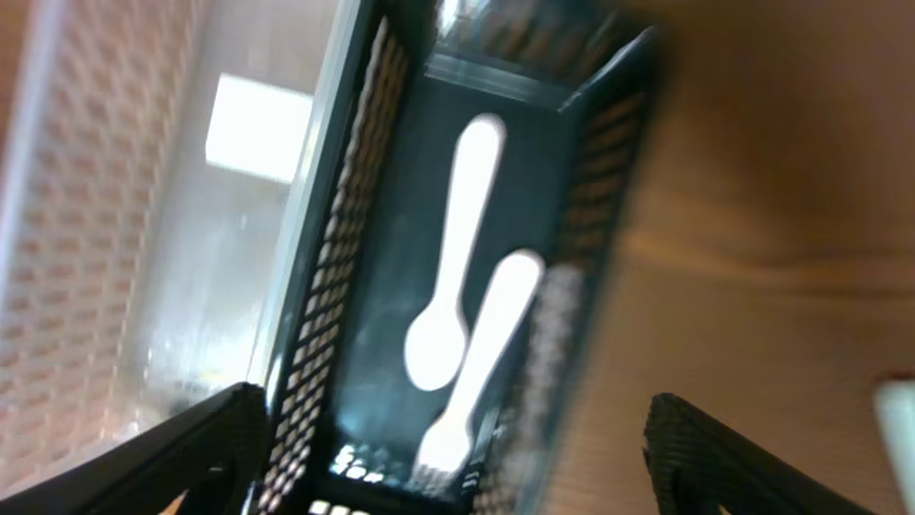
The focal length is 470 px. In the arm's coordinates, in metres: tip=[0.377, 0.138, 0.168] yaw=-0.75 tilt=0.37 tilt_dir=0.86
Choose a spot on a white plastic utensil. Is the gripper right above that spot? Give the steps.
White plastic utensil: pixel (436, 334)
Spot straight below the gripper: (459, 298)
Gap right in the image: about -0.013 m
Gap up in the image: about -0.021 m
Image right, in the arm's axes = (cos(yaw), sin(yaw)) = (cos(-0.75), sin(-0.75)) = (0.732, -0.682)
Image up, in the arm's axes = (-sin(yaw), cos(yaw)) = (0.682, 0.732)
Move = gap right * image right + gap up * image up = -0.013 * (0.732, -0.682) + (-0.021) * (0.682, 0.732) = (-0.024, -0.007) m
Target = tip + move = (0.377, 0.138) + (-0.024, -0.007) = (0.353, 0.131) m
Length of the move = sqrt((-0.024)^2 + (-0.007)^2) = 0.025 m
Lined up (within 0.02 m)? 0.025 >= 0.02, so no
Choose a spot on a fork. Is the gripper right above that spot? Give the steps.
Fork: pixel (446, 444)
Spot straight below the gripper: (459, 298)
Gap right in the image: about -0.007 m
Gap up in the image: about -0.087 m
Image right, in the arm's axes = (cos(yaw), sin(yaw)) = (cos(-0.75), sin(-0.75)) = (0.732, -0.682)
Image up, in the arm's axes = (-sin(yaw), cos(yaw)) = (0.682, 0.732)
Move = gap right * image right + gap up * image up = -0.007 * (0.732, -0.682) + (-0.087) * (0.682, 0.732) = (-0.064, -0.059) m
Target = tip + move = (0.377, 0.138) + (-0.064, -0.059) = (0.313, 0.079) m
Length of the move = sqrt((-0.064)^2 + (-0.059)^2) = 0.087 m
Lined up (within 0.02 m)? 0.087 >= 0.02, so no
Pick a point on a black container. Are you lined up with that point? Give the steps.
Black container: pixel (548, 63)
Spot straight below the gripper: (459, 298)
Gap right in the image: about 0.045 m
Gap up in the image: about 0.125 m
Image right, in the arm's axes = (cos(yaw), sin(yaw)) = (cos(-0.75), sin(-0.75)) = (0.732, -0.682)
Image up, in the arm's axes = (-sin(yaw), cos(yaw)) = (0.682, 0.732)
Move = gap right * image right + gap up * image up = 0.045 * (0.732, -0.682) + 0.125 * (0.682, 0.732) = (0.118, 0.061) m
Target = tip + move = (0.377, 0.138) + (0.118, 0.061) = (0.495, 0.199) m
Length of the move = sqrt(0.118^2 + 0.061^2) = 0.133 m
Lined up (within 0.02 m)? 0.133 >= 0.02, so no
